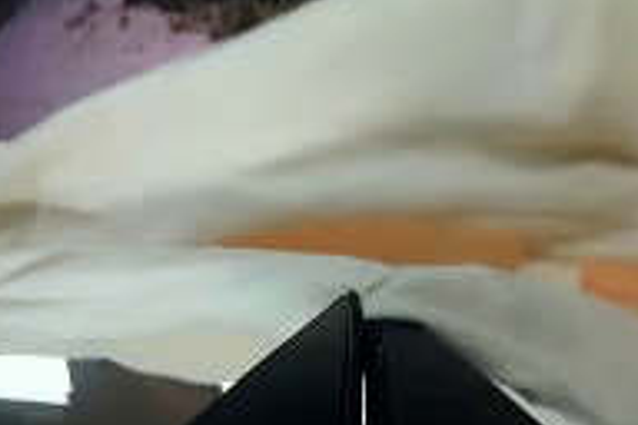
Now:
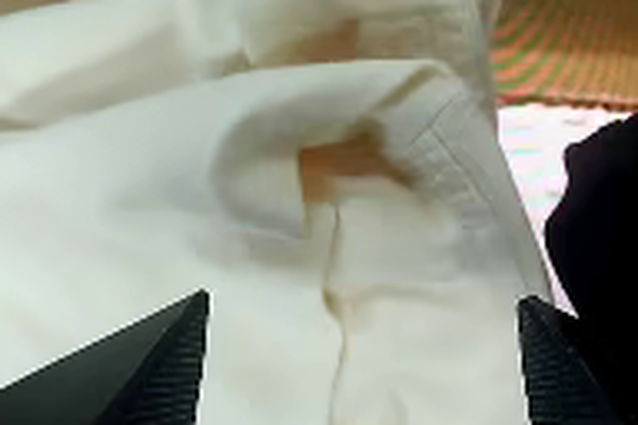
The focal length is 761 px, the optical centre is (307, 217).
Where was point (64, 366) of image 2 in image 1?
on the gripper
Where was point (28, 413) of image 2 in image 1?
on the gripper
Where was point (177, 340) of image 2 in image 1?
on the gripper
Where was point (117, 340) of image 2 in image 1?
on the gripper
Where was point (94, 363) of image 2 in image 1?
on the gripper
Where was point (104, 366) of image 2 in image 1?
on the gripper
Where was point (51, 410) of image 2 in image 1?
on the gripper
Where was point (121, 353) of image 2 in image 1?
on the gripper
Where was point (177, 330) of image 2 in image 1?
on the gripper
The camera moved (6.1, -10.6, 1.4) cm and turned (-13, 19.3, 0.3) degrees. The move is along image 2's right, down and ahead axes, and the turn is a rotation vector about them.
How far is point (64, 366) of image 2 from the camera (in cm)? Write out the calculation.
In image 1: it moves with the camera, so can't triangulate
Depth ≈ 13.2 cm
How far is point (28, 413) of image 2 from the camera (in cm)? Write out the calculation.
In image 1: it moves with the camera, so can't triangulate
Depth ≈ 11.4 cm
